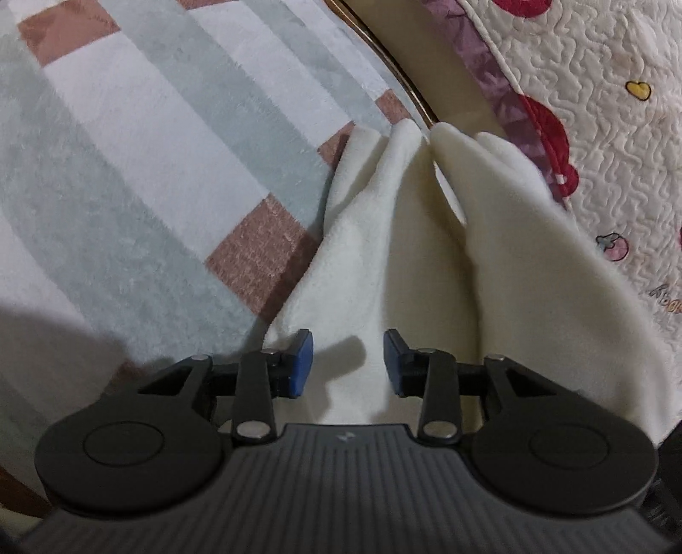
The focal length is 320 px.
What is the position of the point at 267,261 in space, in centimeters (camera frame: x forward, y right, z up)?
(19.4, -4.6, 0.3)

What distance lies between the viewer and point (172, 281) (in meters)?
0.15

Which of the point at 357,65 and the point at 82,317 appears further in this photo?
the point at 357,65

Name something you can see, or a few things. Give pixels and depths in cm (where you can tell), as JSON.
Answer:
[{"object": "cream fleece garment", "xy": [384, 239]}, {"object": "checked rug", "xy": [141, 141], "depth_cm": 14.9}]

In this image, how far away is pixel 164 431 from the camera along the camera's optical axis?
5.5 cm

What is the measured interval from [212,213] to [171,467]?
0.499ft

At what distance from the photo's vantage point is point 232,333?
0.550 ft

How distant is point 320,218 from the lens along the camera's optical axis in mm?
232

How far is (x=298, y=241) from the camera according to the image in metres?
0.21

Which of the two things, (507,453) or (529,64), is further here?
(529,64)

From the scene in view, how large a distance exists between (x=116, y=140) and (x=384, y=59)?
378 mm

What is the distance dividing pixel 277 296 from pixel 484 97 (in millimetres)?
387

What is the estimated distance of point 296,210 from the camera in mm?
218

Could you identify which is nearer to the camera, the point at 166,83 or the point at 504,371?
the point at 504,371

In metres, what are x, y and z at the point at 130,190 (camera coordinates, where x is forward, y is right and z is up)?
(0.141, -0.113, 0.041)

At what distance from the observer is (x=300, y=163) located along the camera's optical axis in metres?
0.23

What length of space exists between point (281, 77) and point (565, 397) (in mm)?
284

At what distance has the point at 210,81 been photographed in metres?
0.19
